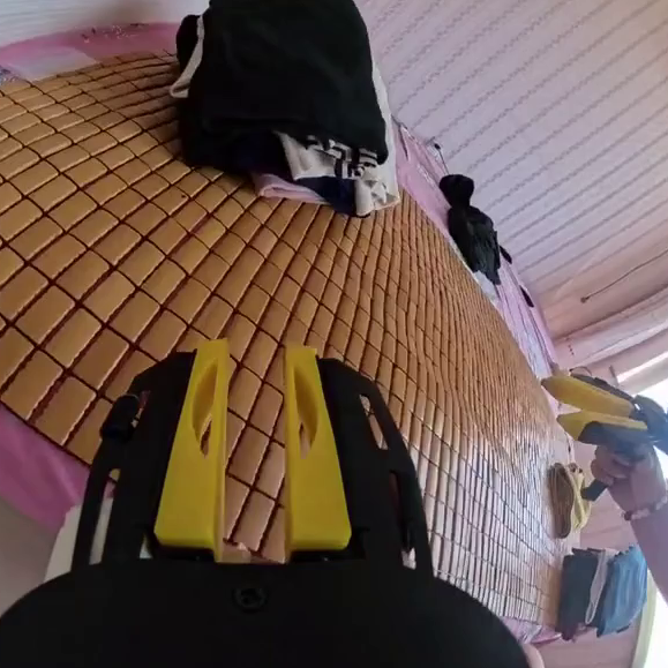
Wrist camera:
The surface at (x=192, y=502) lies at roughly 6.0 cm from the camera.
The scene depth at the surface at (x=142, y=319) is 19.4 cm.
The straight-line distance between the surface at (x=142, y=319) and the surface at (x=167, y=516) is 17.5 cm.
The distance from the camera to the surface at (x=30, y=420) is 12.0 cm.
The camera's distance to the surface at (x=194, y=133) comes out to 28.6 cm.
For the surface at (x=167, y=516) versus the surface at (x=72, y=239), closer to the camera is the surface at (x=167, y=516).
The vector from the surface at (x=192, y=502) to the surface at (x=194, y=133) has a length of 35.7 cm.
